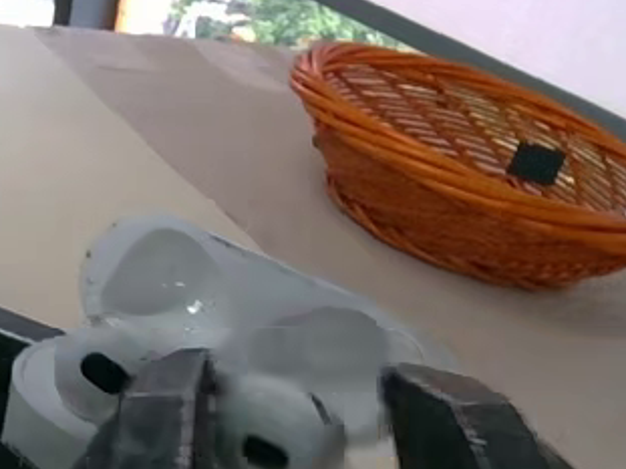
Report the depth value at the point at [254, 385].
about 4.0 in

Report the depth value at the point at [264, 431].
about 3.9 in

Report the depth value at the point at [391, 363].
about 4.4 in

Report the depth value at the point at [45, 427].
about 4.1 in

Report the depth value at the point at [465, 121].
about 24.4 in

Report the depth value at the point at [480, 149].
about 24.1 in

